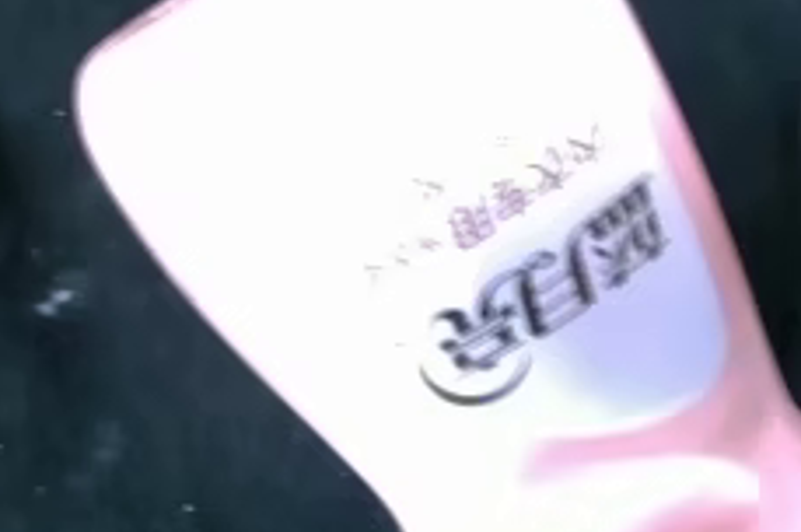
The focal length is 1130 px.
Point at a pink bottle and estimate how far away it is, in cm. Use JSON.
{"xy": [386, 127], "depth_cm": 10.3}
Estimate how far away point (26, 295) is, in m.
0.130
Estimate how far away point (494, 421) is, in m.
0.112
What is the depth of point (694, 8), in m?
0.134
